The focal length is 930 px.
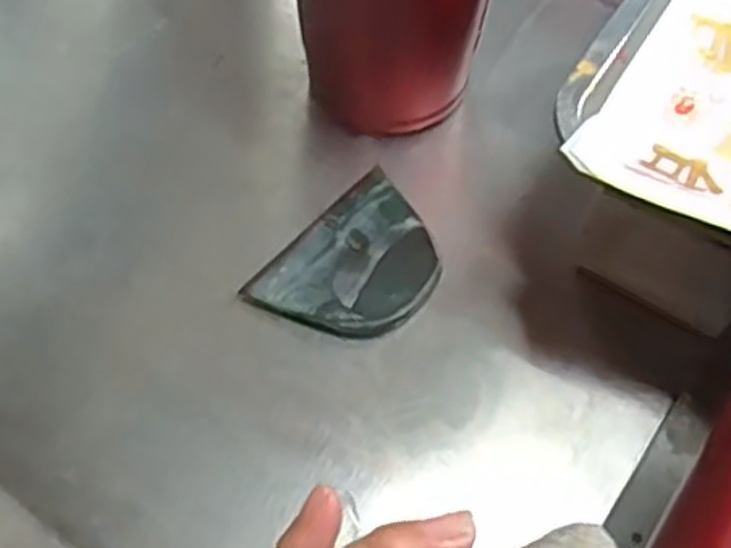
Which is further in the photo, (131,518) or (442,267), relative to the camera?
(442,267)

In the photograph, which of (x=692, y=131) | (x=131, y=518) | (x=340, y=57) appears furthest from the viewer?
(x=340, y=57)

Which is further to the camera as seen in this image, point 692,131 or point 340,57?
point 340,57

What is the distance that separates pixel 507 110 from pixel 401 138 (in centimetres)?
5.7

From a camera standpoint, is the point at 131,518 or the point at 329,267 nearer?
the point at 131,518

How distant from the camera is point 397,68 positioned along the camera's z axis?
407 millimetres

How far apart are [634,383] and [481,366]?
59 millimetres

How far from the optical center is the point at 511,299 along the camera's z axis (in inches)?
15.23

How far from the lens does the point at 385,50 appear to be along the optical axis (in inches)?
15.68

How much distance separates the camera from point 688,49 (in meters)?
0.392

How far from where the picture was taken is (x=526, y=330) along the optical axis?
380 millimetres

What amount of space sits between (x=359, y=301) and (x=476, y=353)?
5.1 centimetres

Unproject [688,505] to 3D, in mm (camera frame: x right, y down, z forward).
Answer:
(80, 58, 234)

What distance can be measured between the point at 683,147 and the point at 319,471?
0.186m

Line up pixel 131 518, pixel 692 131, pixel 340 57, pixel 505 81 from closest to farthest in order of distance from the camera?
pixel 131 518, pixel 692 131, pixel 340 57, pixel 505 81

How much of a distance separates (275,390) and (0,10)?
319mm

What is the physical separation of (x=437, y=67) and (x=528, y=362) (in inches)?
5.41

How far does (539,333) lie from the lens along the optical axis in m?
0.379

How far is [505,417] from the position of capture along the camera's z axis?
0.356 metres

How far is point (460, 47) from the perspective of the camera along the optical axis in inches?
16.14

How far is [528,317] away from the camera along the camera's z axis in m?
0.382

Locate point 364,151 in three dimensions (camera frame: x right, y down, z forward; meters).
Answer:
(0.000, -0.057, 0.436)

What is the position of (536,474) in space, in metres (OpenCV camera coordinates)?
(0.062, 0.073, 0.341)
